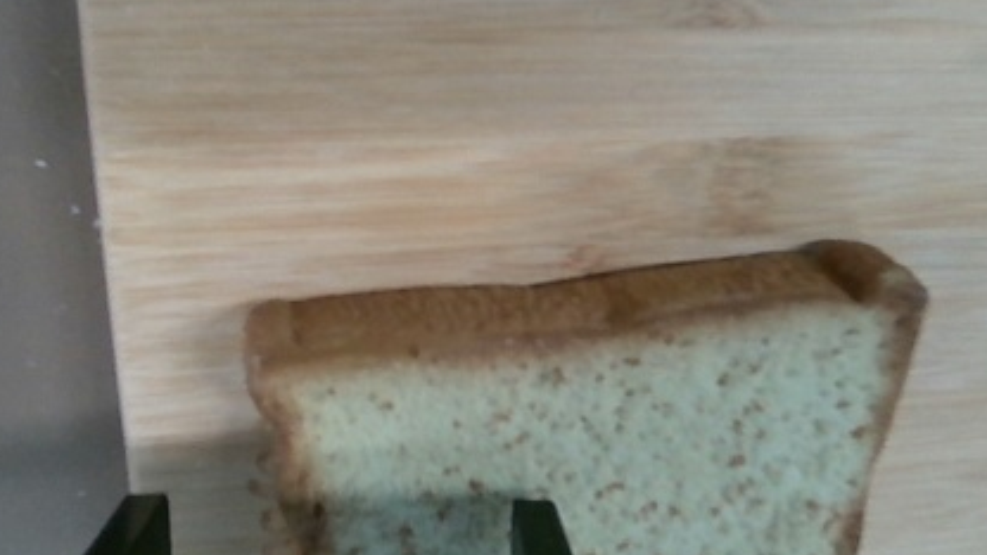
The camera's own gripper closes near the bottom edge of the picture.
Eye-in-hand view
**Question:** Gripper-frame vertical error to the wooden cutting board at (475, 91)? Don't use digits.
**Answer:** eight centimetres up

